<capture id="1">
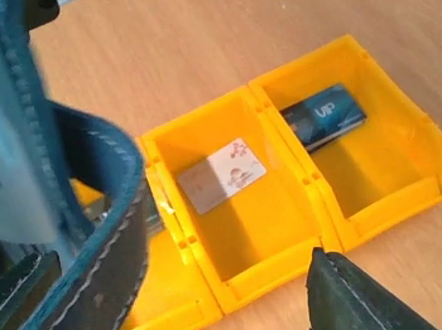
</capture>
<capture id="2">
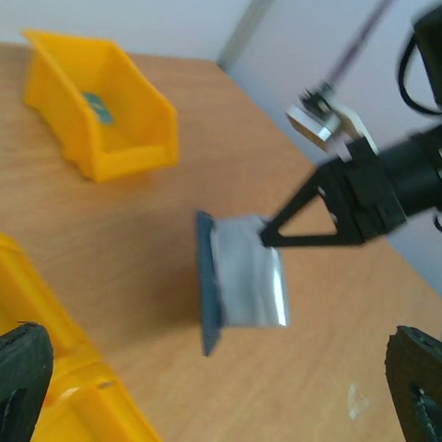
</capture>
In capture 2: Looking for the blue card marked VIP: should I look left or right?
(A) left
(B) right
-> (A)
